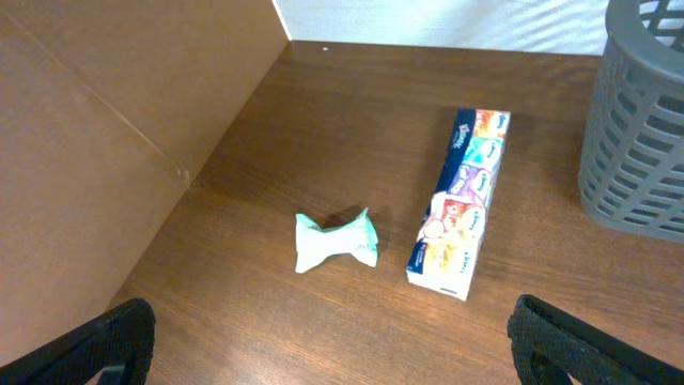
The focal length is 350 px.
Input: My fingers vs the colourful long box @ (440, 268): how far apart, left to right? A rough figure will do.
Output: Right: 11cm.
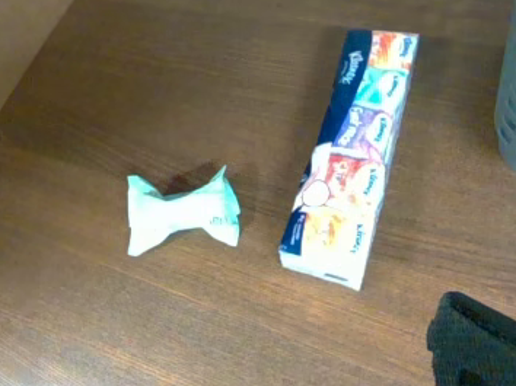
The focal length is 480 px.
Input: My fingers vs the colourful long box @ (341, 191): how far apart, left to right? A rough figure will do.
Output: Right: 12cm.
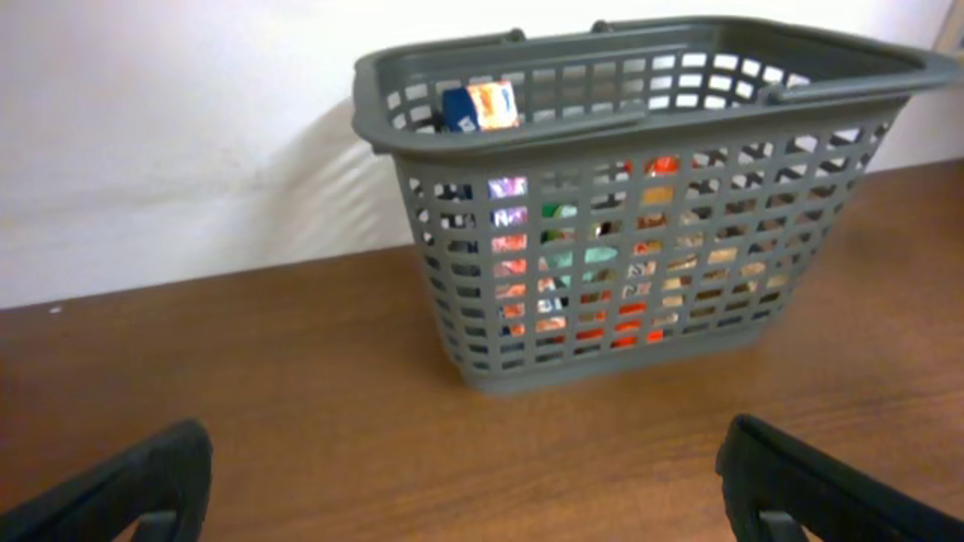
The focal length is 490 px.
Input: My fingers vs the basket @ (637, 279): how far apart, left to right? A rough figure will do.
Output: Right: 13cm.
